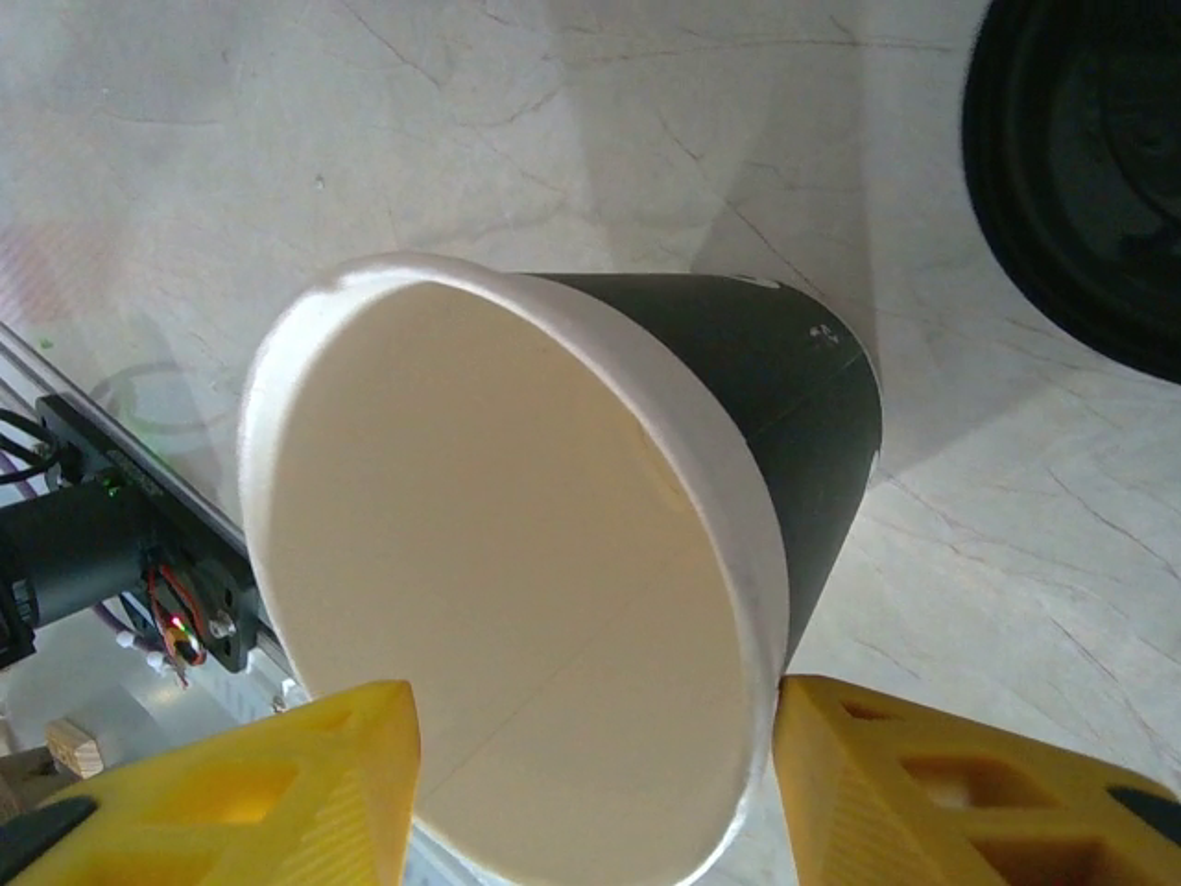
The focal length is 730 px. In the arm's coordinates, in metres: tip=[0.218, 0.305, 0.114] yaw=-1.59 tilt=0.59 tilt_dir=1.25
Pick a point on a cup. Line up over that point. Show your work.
Cup: pixel (499, 574)
Spot straight below the gripper: (822, 484)
Offset right in the image ≈ -0.039 m
Offset up in the image ≈ -0.003 m
Image right, in the arm's axes = (cos(yaw), sin(yaw)) = (cos(-1.59), sin(-1.59)) = (-0.019, -1.000)
Image up, in the arm's axes = (-sin(yaw), cos(yaw)) = (1.000, -0.019)
Move = offset right * image right + offset up * image up = -0.039 * (-0.019, -1.000) + (-0.003) * (1.000, -0.019) = (-0.002, 0.039) m
Target = tip + move = (0.218, 0.305) + (-0.002, 0.039) = (0.216, 0.344) m
Length of the move = sqrt((-0.002)^2 + 0.039^2) = 0.039 m
Lined up before moving (within 0.02 m)? 0.039 >= 0.02, so no
